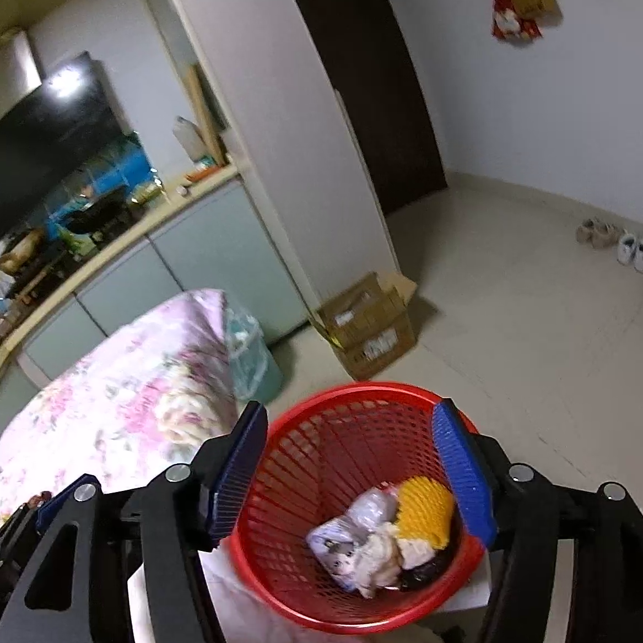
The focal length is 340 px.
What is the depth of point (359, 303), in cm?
114.6
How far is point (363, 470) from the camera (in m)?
0.345
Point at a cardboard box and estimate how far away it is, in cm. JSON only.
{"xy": [367, 324], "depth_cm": 106.8}
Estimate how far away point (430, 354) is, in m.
1.167
